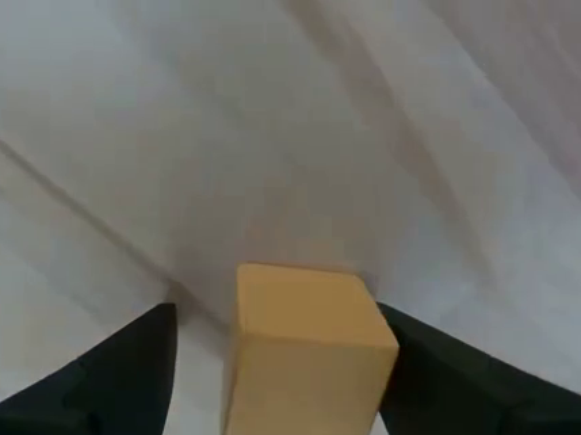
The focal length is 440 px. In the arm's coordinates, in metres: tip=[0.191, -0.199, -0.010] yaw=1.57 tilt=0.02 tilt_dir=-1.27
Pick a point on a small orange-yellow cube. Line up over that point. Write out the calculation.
Small orange-yellow cube: pixel (308, 355)
Where the gripper would land: (269, 321)
Gap right in the image ≈ 0.005 m
Gap up in the image ≈ 0.008 m, after correcting for the viewing angle (in raw pixels, the point is below the landing spot)
Image right, in the arm's axes = (cos(yaw), sin(yaw)) = (cos(1.57), sin(1.57)) = (0.001, 1.000)
Image up, in the arm's axes = (-sin(yaw), cos(yaw)) = (-1.000, 0.001)
Move = gap right · image right + gap up · image up = 0.005 · (0.001, 1.000) + 0.008 · (-1.000, 0.001) = (-0.008, 0.005) m
Target = tip + move = (0.191, -0.199) + (-0.008, 0.005) = (0.183, -0.194) m
Distance to move = √((-0.008)² + 0.005²) = 0.009 m
Lined up before moving (within 0.02 m)? 0.009 < 0.02, so yes
